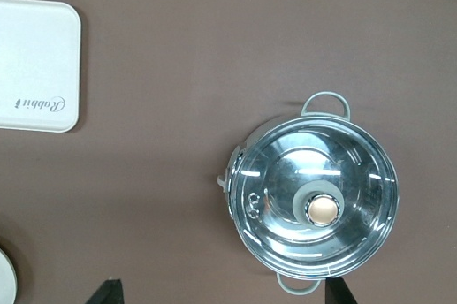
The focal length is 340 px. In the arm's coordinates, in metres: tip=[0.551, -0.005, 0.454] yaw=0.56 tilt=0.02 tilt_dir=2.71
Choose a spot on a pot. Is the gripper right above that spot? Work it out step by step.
Pot: pixel (308, 184)
Going straight down, the gripper lands at: (239, 176)
Error right in the picture: about 0.094 m
Error up in the picture: about -0.006 m
Picture right, in the arm's axes = (cos(yaw), sin(yaw)) = (cos(0.56), sin(0.56)) = (0.847, 0.531)
Picture up, in the arm's axes = (-sin(yaw), cos(yaw)) = (-0.531, 0.847)
Move = error right * picture right + error up * picture up = 0.094 * (0.847, 0.531) + (-0.006) * (-0.531, 0.847) = (0.083, 0.045) m
Target = tip + move = (0.551, -0.005) + (0.083, 0.045) = (0.634, 0.040) m
Length of the move = sqrt(0.083^2 + 0.045^2) = 0.094 m
Lined up (within 0.02 m)? 0.094 >= 0.02, so no
